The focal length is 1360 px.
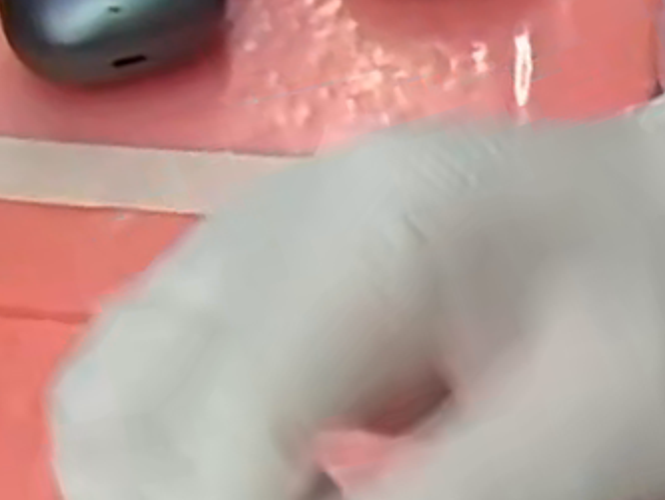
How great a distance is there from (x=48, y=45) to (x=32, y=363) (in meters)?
0.083

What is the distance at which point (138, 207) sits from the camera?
33.8cm

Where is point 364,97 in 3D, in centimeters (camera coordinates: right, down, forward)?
(0.8, -4.0, 35.3)

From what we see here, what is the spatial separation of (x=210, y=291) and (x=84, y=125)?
7.32 inches

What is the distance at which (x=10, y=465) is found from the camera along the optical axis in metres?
0.302

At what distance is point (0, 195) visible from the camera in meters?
0.343

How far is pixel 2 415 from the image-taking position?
308 mm

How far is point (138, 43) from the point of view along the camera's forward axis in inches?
13.55

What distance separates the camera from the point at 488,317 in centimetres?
16.1

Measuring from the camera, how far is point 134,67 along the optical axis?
13.68 inches

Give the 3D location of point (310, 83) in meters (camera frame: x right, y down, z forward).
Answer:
(-0.006, -0.044, 0.358)

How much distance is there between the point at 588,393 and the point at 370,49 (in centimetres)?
21.3

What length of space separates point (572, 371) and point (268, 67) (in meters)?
0.214

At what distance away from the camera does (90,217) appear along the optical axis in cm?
33.8

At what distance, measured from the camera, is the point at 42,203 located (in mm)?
341

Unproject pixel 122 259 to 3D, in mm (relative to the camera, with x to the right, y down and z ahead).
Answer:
(-50, 2, 328)

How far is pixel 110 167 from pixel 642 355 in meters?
0.206
